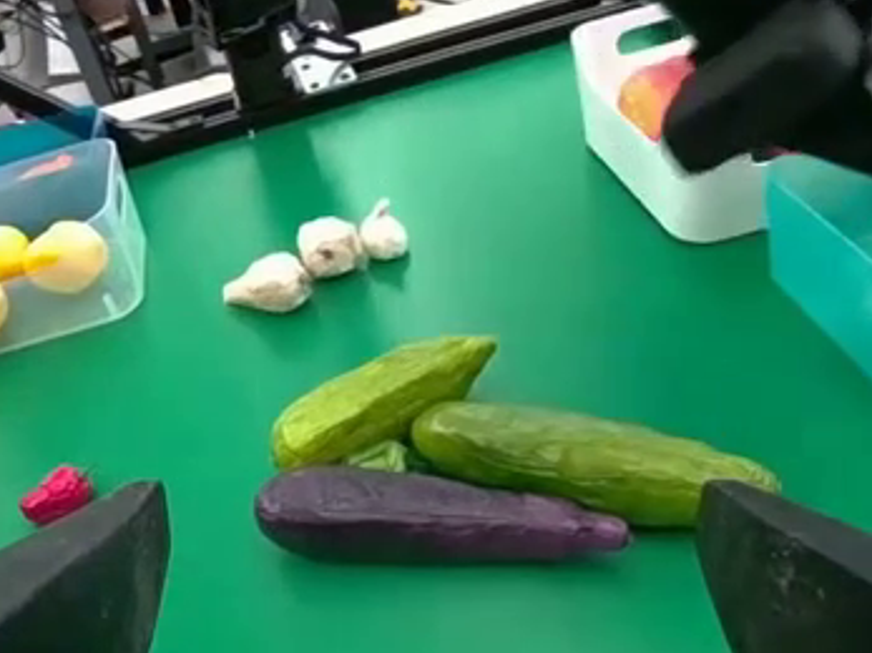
[request] Compared with the jaws, is the purple eggplant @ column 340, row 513 on the left or the right? Answer in a sentence.
[reply] Measured against the claw, the purple eggplant lies left.
[request] On which side, left or right, of the fingers is the cucumber @ column 637, row 473? Answer in a sentence.
[reply] Relative to the end effector, the cucumber @ column 637, row 473 falls on the right.
[request] If the hand keeps moving straight where it points, how far until the fingertips are level with the purple eggplant? Answer in a sentence.
[reply] The fingertips would draw even with the purple eggplant after a forward move of 23.4 centimeters.
